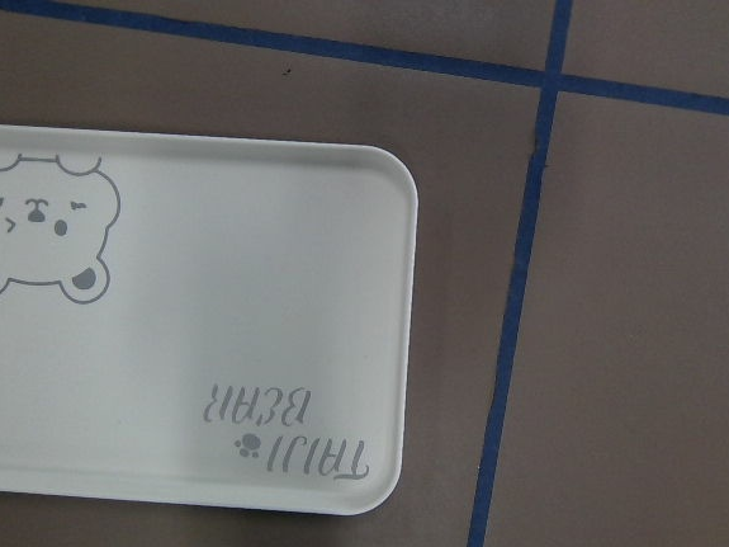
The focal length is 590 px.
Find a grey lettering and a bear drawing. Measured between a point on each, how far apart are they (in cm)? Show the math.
Grey lettering: pixel (288, 452), depth ≈ 36.8 cm
Bear drawing: pixel (34, 229), depth ≈ 36.2 cm
Offset across the image ≈ 20.9 cm
Depth offset = 36.8 - 36.2 = 0.6 cm
Total distance = √(offset across the image² + depth offset²) = √(20.9² + 0.6²) = 20.9 cm
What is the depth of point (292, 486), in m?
0.369
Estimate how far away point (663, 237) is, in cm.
36.0
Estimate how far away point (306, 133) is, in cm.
35.8
